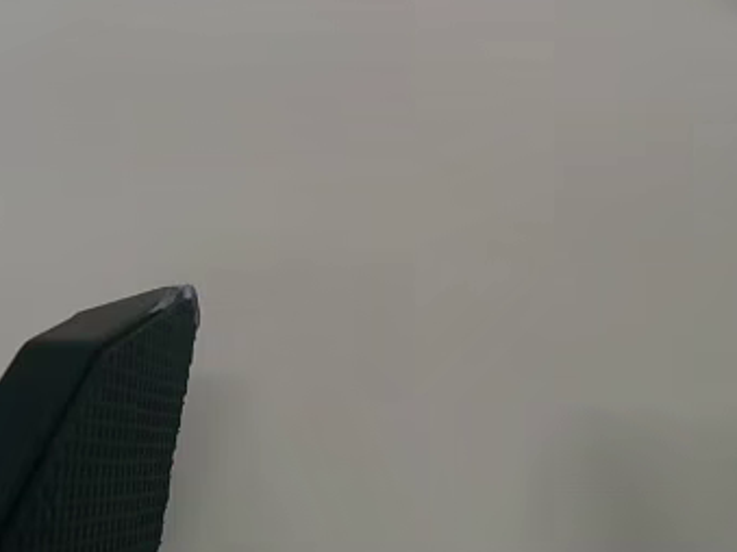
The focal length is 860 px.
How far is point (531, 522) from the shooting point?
113 mm

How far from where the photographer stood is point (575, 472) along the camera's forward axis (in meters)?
0.116

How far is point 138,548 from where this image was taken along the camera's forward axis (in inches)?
3.15

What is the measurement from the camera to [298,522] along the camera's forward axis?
9.9 centimetres

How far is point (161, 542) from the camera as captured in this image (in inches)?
3.54

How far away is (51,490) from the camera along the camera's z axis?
66mm

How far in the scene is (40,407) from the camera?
7.0 cm

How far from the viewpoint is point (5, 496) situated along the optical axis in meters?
0.063

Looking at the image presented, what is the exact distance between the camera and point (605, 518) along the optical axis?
112 millimetres
